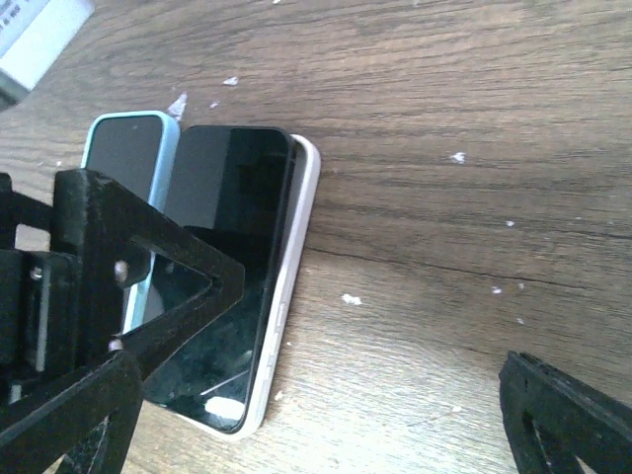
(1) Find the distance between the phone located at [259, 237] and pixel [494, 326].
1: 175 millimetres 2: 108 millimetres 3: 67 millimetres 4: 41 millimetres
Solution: 2
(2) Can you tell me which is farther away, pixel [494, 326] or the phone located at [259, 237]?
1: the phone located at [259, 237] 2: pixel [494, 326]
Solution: 1
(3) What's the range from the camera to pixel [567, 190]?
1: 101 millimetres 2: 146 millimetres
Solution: 2
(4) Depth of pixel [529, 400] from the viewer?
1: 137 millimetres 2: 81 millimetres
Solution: 2
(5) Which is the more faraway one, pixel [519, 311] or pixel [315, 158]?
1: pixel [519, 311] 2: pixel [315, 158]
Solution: 2
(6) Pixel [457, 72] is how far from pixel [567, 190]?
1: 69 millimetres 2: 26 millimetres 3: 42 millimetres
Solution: 1
